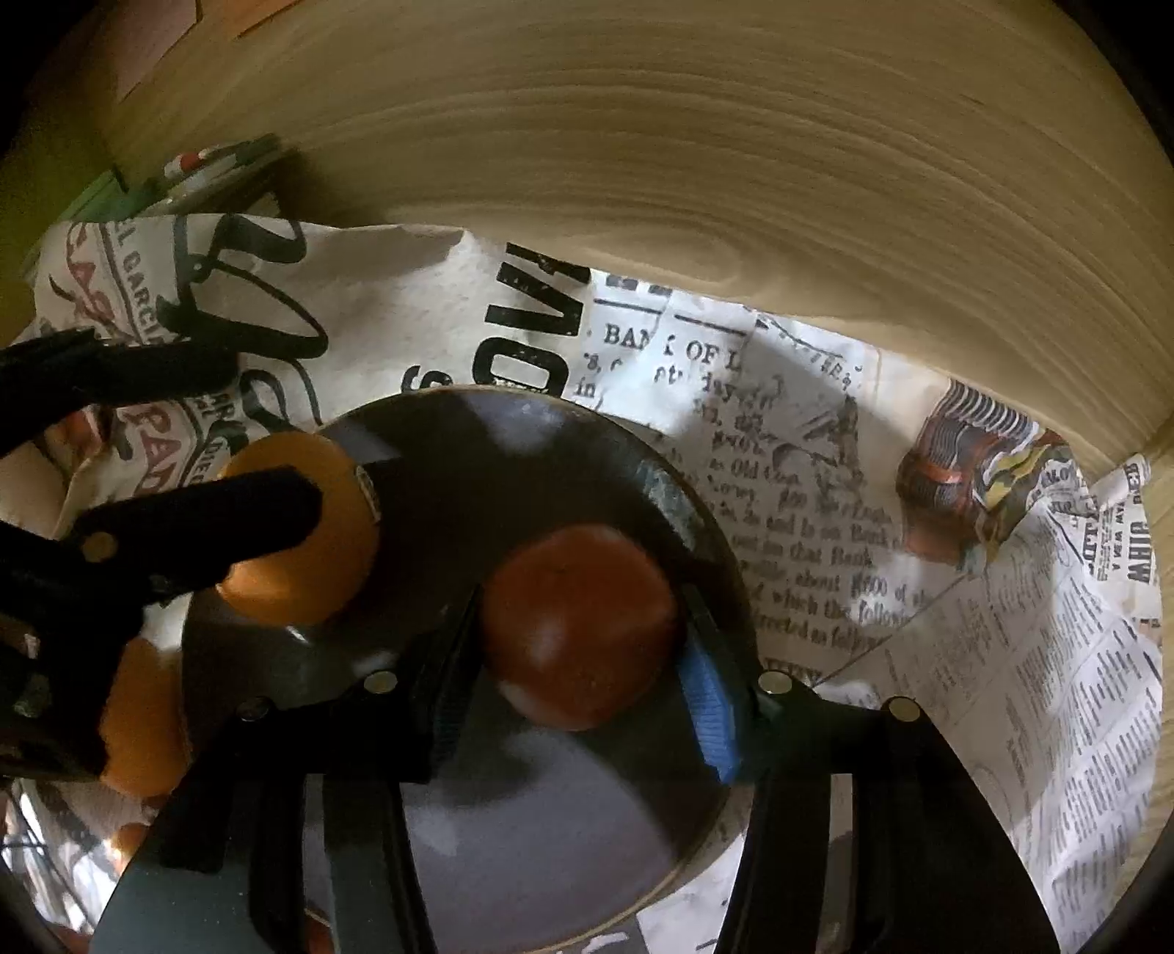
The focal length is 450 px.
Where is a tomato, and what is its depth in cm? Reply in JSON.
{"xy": [580, 610], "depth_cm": 9.4}
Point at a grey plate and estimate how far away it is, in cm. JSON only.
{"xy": [540, 836], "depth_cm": 9.8}
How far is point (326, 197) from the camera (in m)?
0.187
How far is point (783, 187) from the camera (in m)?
0.125
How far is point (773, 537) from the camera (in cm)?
16.1
